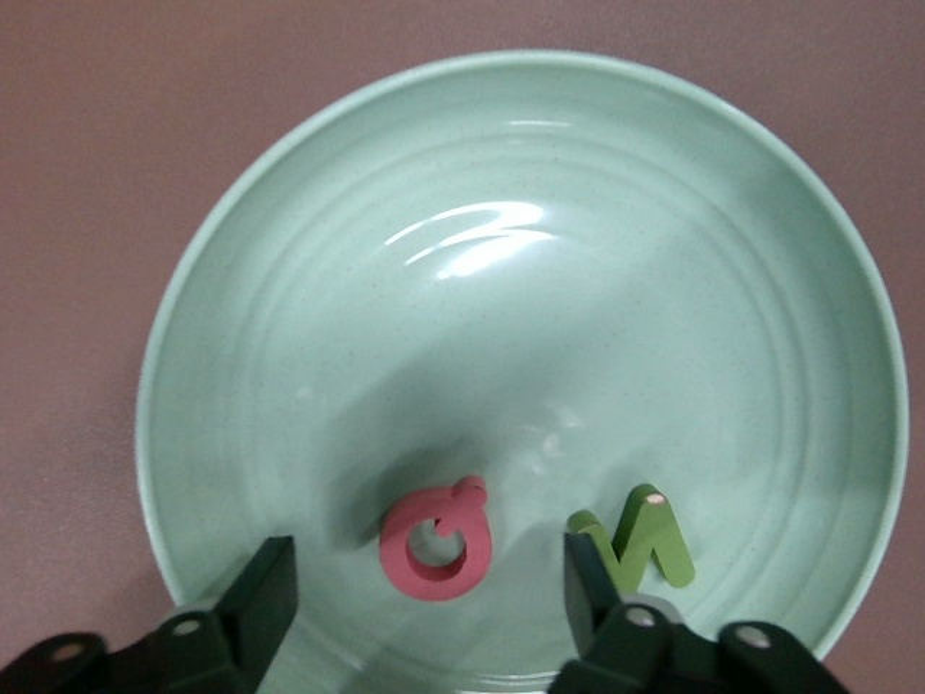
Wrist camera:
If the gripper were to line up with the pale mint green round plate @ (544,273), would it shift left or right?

Right for the pale mint green round plate @ (544,273).

